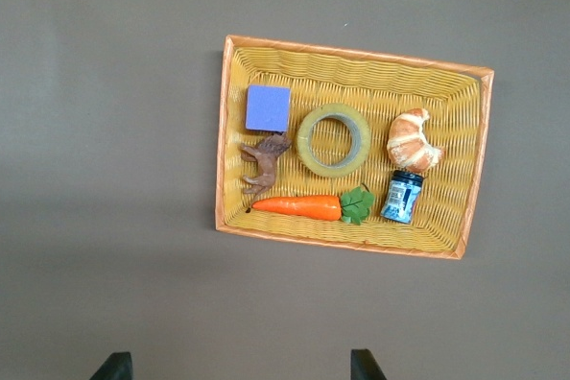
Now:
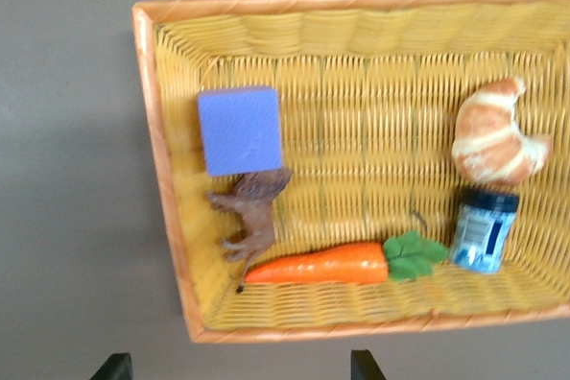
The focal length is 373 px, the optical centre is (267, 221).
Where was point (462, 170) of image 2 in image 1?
[391, 158]
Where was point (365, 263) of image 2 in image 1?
[327, 204]
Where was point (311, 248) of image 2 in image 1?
[296, 194]
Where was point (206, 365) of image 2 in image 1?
[215, 267]
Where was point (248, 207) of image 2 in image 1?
[262, 157]
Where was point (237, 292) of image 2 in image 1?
[246, 212]
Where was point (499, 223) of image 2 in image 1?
[409, 189]
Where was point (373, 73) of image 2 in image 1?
[346, 96]
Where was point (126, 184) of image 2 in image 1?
[192, 135]
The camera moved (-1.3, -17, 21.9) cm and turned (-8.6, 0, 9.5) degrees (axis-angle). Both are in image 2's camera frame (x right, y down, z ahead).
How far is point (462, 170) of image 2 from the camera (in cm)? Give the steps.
Same point in image 1: (391, 158)
Lens distortion: small
Corrected for the turn = (391, 158) rotated by (8.6, 0, -9.5) degrees = (379, 78)
Disparity in y = 78 - 170 = -92 px
Pixels from centre = 78 - 221 = -143 px
Depth = (focal length * move down - pixels from centre * move ahead) / disparity = (373 * (-17) - (-143) * 21.9) / (-92) = (-6341 - (-3131.7)) / (-92) = -3209.3 / (-92) = 34.9 cm
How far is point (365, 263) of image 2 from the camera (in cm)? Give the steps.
Same point in image 1: (327, 204)
Lens distortion: small
Corrected for the turn = (327, 204) rotated by (8.6, 0, -9.5) degrees = (320, 137)
Disparity in y = 137 - 263 = -126 px
Pixels from centre = 137 - 221 = -84 px
Depth = (focal length * move down - pixels from centre * move ahead) / disparity = (373 * (-17) - (-84) * 21.9) / (-126) = (-6341 - (-1839.6)) / (-126) = -4501.4 / (-126) = 35.7 cm
